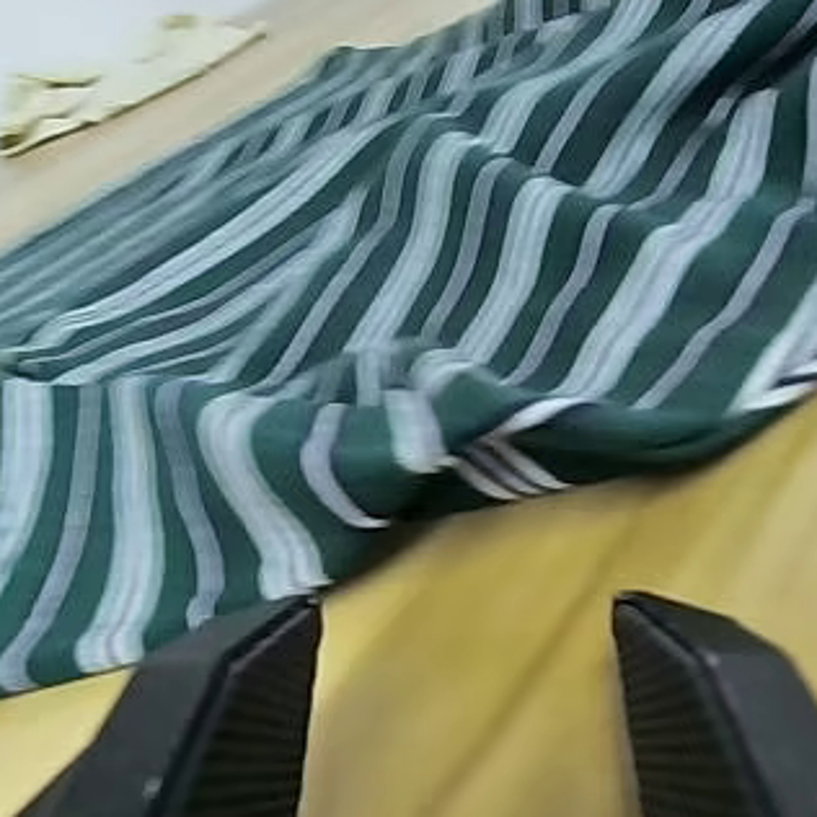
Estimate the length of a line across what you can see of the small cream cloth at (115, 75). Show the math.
Actual size ~ 19.7 cm
Endpoints: (1, 120), (242, 26)
Size in the image = sqrt((242 - 1)**2 + (120 - 26)**2) = 259 px
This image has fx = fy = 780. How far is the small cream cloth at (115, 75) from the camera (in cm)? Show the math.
Depth = focal length * actual size / size in the image = 780 * 19.7 / 259 = 59.3 cm
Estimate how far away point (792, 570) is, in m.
0.117
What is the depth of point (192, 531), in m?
0.152
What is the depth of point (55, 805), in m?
0.061
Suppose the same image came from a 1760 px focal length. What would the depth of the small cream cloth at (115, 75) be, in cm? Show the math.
Depth = focal length * actual size / size in the image = 1760 * 19.7 / 259 = 133.9 cm
